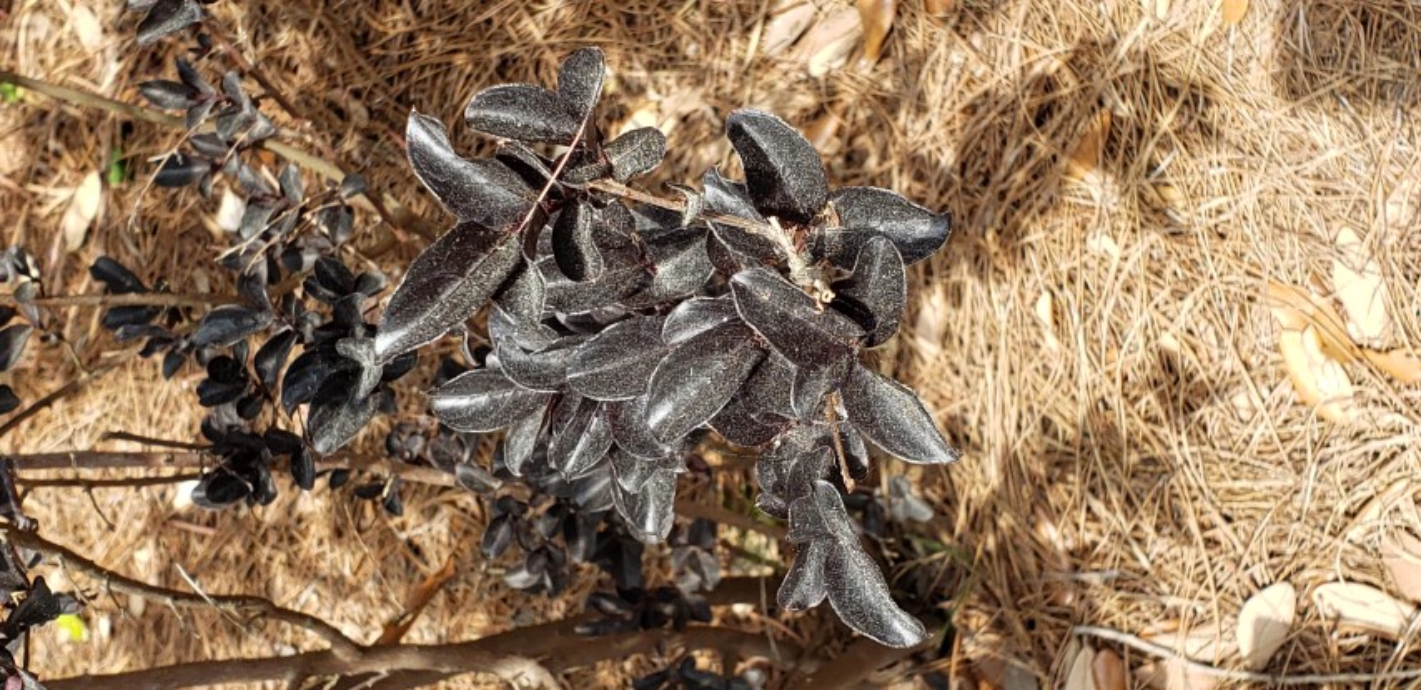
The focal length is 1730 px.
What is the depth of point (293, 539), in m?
1.001
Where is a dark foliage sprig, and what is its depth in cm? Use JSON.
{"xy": [674, 323], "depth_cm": 47.7}
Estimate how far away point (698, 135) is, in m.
0.924
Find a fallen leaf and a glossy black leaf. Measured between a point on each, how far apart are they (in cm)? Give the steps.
Fallen leaf: at (1360, 290), depth ~ 78.3 cm
Glossy black leaf: at (445, 286), depth ~ 46.2 cm
Difference in the image plane ~ 36.6 cm
Depth difference = 78.3 - 46.2 = 32.1 cm
Total distance = sqrt(difference in the image plane**2 + depth difference**2) = sqrt(36.6**2 + 32.1**2) = 48.7 cm
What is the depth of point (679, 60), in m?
0.926
